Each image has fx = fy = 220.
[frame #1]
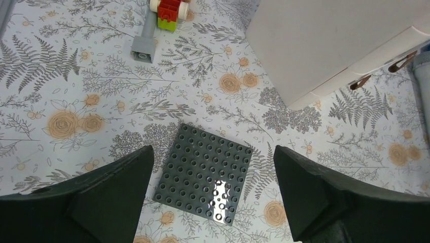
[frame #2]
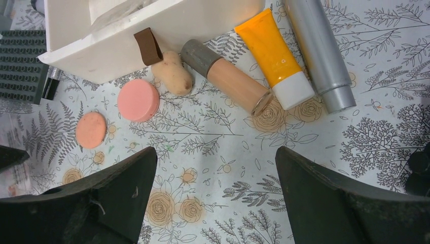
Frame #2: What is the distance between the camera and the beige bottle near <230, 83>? Roughly 23 centimeters from the viewpoint.
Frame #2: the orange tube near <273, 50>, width Maybe 3 centimeters.
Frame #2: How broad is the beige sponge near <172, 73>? Close to 3 centimeters.
